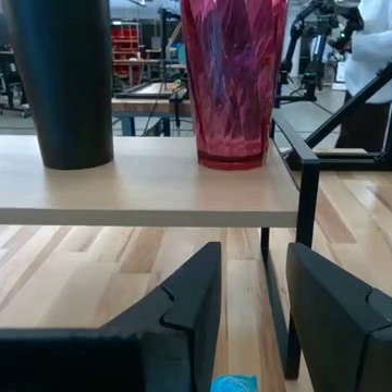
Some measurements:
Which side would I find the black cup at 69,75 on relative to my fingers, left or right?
Hmm, left.
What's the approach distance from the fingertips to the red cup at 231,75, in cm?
Looks like 17.9 centimetres.
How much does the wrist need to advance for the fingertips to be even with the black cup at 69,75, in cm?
17.6 centimetres in the pointing direction.
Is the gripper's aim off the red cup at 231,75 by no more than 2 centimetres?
no
